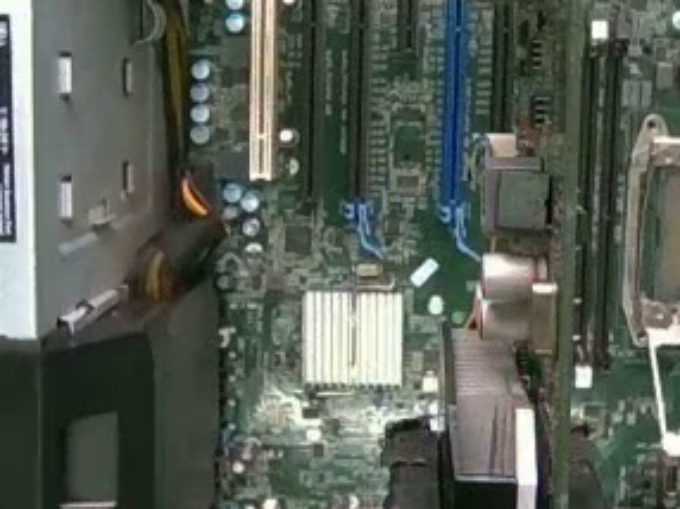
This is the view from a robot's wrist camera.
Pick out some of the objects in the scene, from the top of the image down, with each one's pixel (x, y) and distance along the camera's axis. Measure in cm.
black RAM slot: [502, 15]; 40.0 cm
black RAM slot: [605, 248]; 40.9 cm
black RAM slot: [588, 317]; 41.5 cm
silver heat sink: [350, 338]; 41.1 cm

